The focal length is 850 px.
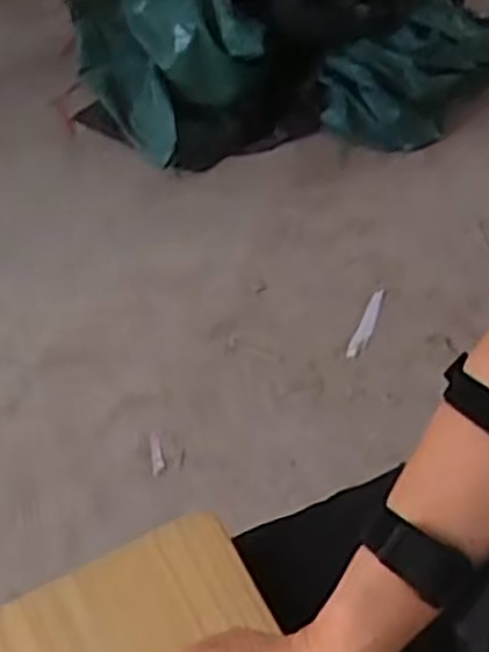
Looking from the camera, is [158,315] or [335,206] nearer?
[158,315]

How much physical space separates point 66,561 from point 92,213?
0.523m

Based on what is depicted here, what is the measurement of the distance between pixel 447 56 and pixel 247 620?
3.730 ft

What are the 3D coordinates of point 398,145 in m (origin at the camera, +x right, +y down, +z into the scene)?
(0.259, -0.302, 1.412)

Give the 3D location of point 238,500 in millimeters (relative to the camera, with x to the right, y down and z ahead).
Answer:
(-7, 211, 1031)

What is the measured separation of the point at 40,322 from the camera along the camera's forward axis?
118.7 centimetres

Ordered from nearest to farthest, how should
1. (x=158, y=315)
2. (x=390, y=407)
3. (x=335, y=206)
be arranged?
(x=390, y=407) → (x=158, y=315) → (x=335, y=206)

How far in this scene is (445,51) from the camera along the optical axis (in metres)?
1.387

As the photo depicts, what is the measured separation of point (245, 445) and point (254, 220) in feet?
1.245

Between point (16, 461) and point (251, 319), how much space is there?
0.371 metres

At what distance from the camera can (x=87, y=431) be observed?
1.112m

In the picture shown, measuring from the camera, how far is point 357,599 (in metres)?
0.389

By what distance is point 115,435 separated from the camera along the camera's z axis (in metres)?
1.095

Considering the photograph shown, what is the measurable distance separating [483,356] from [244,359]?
778 mm

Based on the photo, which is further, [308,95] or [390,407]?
[308,95]

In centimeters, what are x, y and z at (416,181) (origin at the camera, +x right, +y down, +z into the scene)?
(28.0, -23.5, 137.3)

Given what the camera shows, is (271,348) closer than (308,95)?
Yes

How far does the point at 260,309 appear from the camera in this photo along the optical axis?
1215mm

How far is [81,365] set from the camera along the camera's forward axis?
3.813 feet

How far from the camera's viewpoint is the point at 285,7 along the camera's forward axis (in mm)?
1358

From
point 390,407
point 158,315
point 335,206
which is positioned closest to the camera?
point 390,407

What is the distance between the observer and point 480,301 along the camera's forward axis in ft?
4.010

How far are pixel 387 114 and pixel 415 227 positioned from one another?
0.682ft
